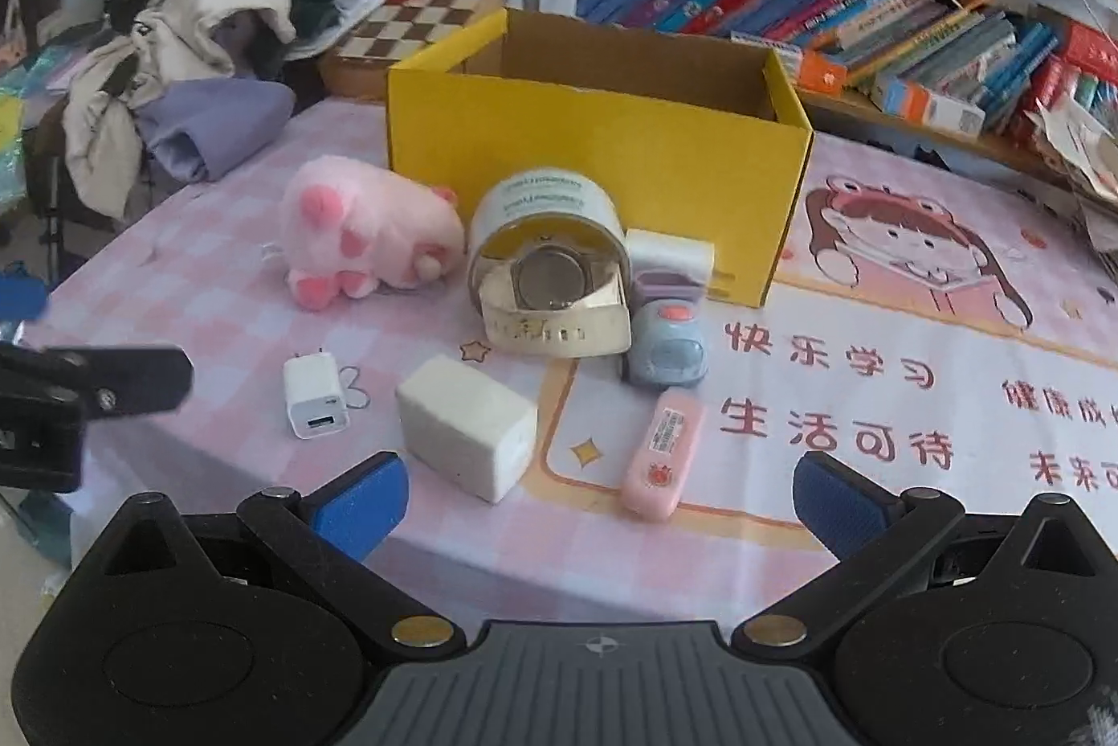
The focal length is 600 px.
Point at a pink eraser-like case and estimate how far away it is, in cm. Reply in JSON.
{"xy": [664, 451], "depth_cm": 25.1}
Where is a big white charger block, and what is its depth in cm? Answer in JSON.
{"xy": [466, 427], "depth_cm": 22.2}
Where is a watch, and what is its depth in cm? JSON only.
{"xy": [550, 278], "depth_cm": 31.3}
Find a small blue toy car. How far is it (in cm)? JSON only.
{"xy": [668, 338], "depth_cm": 28.4}
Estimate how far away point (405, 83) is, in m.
0.312
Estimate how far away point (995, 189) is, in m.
0.625
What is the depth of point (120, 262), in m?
0.335
